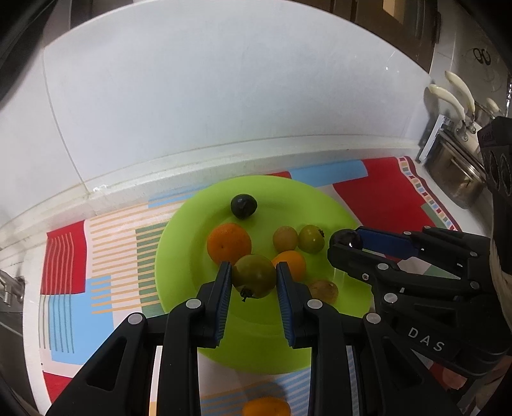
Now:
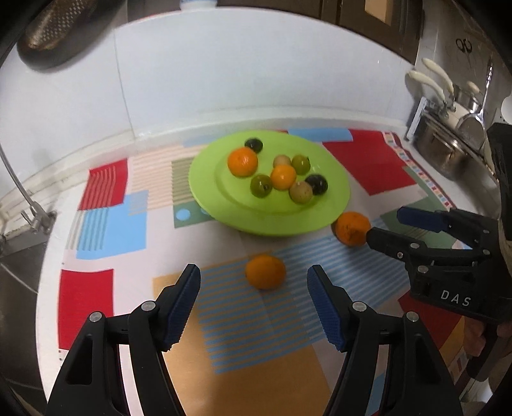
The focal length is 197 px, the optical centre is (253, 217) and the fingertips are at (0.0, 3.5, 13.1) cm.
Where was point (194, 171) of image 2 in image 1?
[162, 250]
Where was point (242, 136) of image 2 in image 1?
[227, 188]
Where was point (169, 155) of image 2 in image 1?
[132, 220]
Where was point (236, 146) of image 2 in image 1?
[220, 206]
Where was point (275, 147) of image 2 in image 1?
[273, 207]
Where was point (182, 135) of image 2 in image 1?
[147, 189]
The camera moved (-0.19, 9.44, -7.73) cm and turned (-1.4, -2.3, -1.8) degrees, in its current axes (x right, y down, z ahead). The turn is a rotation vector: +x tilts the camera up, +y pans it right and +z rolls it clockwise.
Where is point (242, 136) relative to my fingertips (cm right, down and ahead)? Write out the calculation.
In image 1: (227, 188)
Lens distortion: too large to triangulate
Depth: about 31.3 cm
Right of the camera: about -2.0 cm
Down from the camera: about -13.7 cm
From the fingertips = (right, down, depth) - fingertips = (-2.0, -13.7, 31.3) - (0.0, 3.5, 13.1) = (-2.0, -17.2, 18.2) cm
Between the fingers? no
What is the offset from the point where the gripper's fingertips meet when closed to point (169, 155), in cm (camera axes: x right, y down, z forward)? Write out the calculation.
In image 1: (132, 220)
Lens distortion: too large to triangulate
Depth: about 29.0 cm
Right of the camera: about -13.8 cm
Down from the camera: about -10.1 cm
From the fingertips = (right, down, depth) - fingertips = (-13.8, -10.1, 29.0) - (0.0, 3.5, 13.1) = (-13.8, -13.6, 15.9) cm
Between the fingers? no
